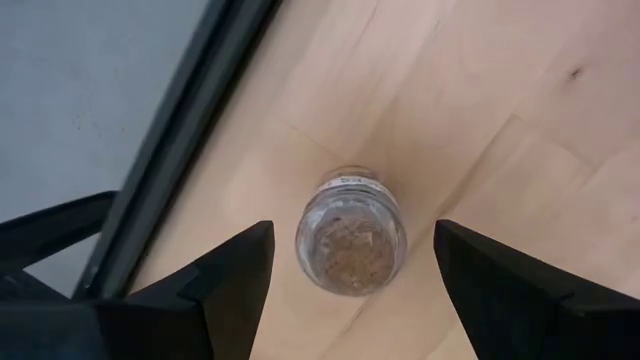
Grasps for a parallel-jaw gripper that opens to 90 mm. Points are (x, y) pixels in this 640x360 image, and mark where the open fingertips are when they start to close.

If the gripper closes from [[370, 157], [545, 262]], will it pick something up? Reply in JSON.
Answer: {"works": false, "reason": "slips"}

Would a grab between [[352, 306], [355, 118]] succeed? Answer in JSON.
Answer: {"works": true}

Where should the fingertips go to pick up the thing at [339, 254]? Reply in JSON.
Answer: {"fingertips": [[280, 214], [429, 223]]}

